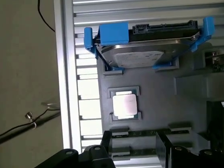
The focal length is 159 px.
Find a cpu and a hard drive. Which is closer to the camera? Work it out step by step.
Cpu: at (125, 104), depth ≈ 28.2 cm
Hard drive: at (146, 52), depth ≈ 17.7 cm
Compare the depths: 17.7 < 28.2
Answer: hard drive
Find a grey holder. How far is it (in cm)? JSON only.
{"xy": [154, 100], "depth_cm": 29.4}
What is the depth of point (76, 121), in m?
0.307
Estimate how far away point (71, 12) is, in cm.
30.2
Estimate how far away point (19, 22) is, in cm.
116.2
